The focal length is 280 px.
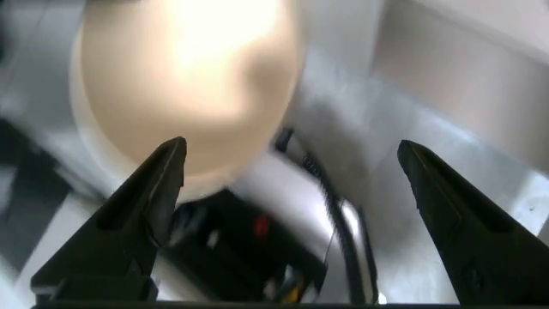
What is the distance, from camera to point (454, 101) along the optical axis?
0.47 meters

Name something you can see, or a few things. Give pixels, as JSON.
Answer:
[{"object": "bowl", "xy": [184, 87]}]

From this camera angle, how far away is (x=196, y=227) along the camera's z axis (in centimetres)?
54.9

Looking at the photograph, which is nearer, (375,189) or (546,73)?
(546,73)

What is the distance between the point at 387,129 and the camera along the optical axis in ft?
2.10

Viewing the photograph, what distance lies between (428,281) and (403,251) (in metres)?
0.08

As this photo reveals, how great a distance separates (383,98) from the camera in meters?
0.64

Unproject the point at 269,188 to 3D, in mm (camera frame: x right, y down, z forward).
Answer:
(-7, 60, 482)

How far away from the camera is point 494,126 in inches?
17.73

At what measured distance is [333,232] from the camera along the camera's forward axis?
43.9 cm

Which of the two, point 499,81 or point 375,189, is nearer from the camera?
point 499,81

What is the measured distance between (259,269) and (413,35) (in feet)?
1.66

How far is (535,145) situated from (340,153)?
0.34m

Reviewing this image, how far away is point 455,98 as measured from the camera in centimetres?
46.4

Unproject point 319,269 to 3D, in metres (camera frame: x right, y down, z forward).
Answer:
(0.074, 0.189, 0.456)

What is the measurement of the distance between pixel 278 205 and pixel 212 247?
0.17 metres

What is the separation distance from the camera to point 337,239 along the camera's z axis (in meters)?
0.43
